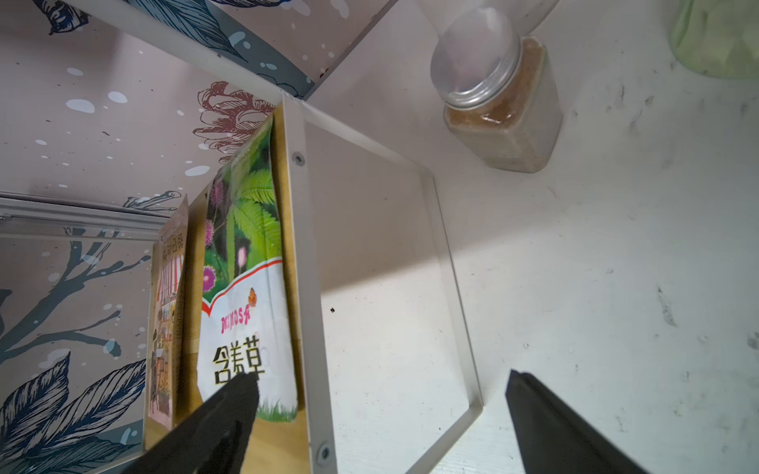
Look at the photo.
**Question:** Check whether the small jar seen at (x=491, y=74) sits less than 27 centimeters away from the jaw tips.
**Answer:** Yes.

